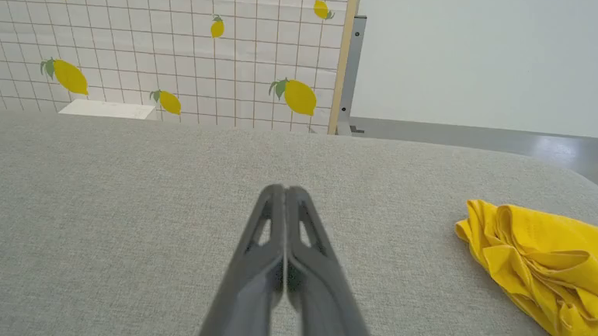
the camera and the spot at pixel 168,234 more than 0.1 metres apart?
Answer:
Yes
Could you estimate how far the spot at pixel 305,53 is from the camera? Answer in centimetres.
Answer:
89 centimetres
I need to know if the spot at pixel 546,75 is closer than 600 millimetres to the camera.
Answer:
No
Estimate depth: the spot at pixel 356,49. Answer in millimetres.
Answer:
1035 millimetres
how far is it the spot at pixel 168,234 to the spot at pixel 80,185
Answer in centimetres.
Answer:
11 centimetres
